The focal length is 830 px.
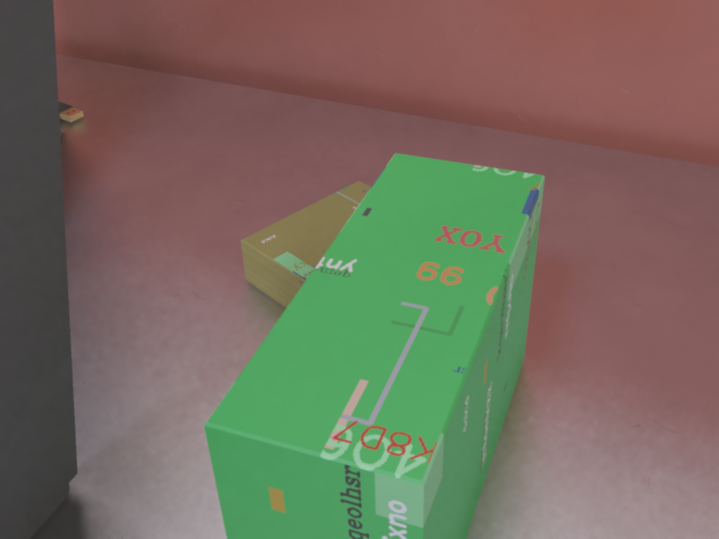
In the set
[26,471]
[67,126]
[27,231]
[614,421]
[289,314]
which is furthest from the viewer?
[67,126]

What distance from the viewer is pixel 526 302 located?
14.02 inches

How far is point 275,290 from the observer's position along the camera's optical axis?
430mm

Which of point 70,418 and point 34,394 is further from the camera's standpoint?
point 70,418

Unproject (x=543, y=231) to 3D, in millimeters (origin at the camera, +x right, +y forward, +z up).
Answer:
(106, 480, 22)

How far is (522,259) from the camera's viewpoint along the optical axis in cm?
31.6

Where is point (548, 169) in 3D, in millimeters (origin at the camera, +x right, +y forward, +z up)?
(122, 537, 64)

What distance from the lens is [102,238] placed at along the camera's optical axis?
1.604 feet

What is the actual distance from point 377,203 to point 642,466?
6.01 inches

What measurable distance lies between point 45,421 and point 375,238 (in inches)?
5.22

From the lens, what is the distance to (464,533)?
0.306m

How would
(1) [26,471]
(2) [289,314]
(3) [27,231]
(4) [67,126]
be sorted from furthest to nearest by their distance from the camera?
(4) [67,126], (1) [26,471], (2) [289,314], (3) [27,231]

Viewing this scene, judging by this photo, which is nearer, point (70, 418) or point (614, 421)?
point (70, 418)

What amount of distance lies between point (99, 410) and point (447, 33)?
35.3cm

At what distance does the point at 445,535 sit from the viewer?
26.1 cm

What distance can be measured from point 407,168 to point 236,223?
18.2cm

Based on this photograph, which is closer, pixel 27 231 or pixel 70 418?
pixel 27 231

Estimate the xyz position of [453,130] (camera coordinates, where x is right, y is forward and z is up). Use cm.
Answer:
(6.6, 58.6, 9.8)

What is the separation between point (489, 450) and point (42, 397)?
16.8 cm

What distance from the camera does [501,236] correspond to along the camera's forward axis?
0.983ft

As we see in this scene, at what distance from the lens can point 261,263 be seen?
42.8cm

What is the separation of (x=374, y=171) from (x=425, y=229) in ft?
0.800

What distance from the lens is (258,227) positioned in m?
0.493
